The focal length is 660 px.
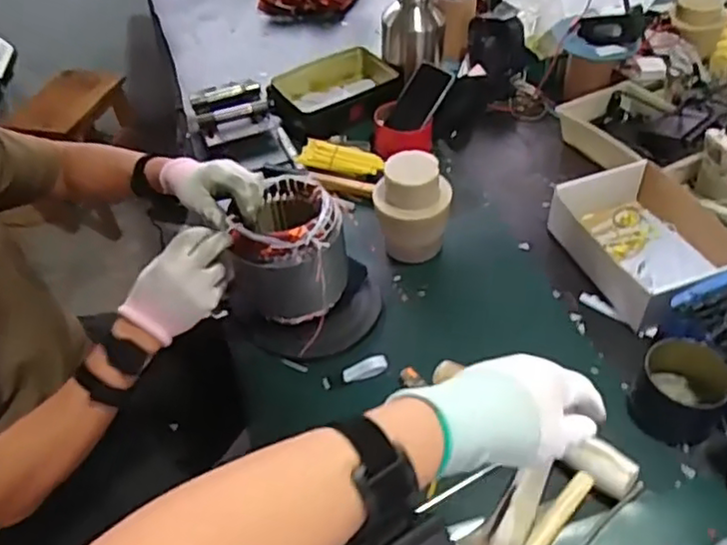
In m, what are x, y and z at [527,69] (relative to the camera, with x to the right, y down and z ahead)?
(0.339, -0.419, 1.362)

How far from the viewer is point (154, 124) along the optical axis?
2.303 metres

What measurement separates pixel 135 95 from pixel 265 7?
83.8 cm

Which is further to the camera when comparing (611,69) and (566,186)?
(611,69)

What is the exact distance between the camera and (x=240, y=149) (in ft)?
4.069

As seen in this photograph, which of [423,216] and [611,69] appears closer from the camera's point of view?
[423,216]

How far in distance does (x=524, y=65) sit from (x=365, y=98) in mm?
356

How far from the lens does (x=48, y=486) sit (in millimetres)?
762

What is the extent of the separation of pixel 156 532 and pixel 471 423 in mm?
187

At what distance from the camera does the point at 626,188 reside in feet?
3.593

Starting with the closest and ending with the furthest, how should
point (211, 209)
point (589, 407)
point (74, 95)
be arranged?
point (589, 407) < point (211, 209) < point (74, 95)

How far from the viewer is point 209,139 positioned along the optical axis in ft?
4.102

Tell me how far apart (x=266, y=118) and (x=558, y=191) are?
59.3 centimetres

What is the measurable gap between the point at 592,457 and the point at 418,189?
1.430 feet

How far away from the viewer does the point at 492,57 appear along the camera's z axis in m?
1.377

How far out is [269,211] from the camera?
0.928 metres

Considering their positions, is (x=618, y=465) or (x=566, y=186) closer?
(x=618, y=465)

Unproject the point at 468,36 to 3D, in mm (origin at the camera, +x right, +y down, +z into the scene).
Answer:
(223, -500, 1401)

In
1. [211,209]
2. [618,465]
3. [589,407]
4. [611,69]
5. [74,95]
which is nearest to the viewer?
[589,407]

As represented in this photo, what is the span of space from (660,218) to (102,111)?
185.4cm

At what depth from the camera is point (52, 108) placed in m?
2.041

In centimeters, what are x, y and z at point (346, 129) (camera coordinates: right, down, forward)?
(-3.3, -27.4, 126.4)

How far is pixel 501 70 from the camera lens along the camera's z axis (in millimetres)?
1373
